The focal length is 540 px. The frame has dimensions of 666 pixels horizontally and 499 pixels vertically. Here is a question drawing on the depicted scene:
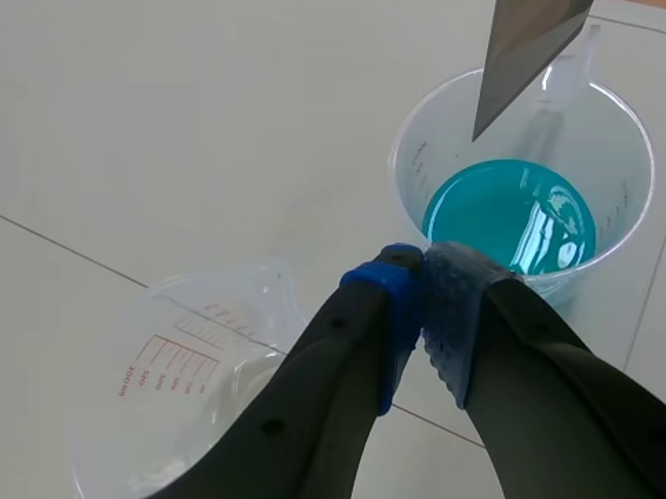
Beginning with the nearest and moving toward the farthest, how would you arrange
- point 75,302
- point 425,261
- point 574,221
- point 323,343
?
point 323,343
point 425,261
point 574,221
point 75,302

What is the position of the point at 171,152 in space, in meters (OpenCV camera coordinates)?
(-0.099, -0.060, 0.343)

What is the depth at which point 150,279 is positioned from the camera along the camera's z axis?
31.2cm

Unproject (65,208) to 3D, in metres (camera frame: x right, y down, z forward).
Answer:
(-0.164, -0.025, 0.344)

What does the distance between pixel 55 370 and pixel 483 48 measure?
0.305 m

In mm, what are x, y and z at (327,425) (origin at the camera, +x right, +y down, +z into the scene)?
(-1, 23, 72)

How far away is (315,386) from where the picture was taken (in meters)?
0.077

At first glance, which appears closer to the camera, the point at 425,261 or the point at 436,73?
the point at 425,261

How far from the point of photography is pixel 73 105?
37.7 cm

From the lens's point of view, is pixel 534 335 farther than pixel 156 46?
No

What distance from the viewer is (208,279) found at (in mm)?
303

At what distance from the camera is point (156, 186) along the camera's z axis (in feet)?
1.102

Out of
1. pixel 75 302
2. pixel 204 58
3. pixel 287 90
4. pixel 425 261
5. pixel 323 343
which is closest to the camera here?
pixel 323 343

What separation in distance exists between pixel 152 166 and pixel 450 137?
19.3cm

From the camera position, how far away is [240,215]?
31.4cm

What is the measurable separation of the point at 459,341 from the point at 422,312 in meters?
0.016

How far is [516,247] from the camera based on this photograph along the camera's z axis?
247 mm

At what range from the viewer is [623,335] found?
0.787ft

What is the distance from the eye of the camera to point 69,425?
0.288 m

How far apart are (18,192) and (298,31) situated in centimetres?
20.7

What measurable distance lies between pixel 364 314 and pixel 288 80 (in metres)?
0.278

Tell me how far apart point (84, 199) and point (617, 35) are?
13.16 inches

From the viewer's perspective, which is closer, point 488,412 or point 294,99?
point 488,412
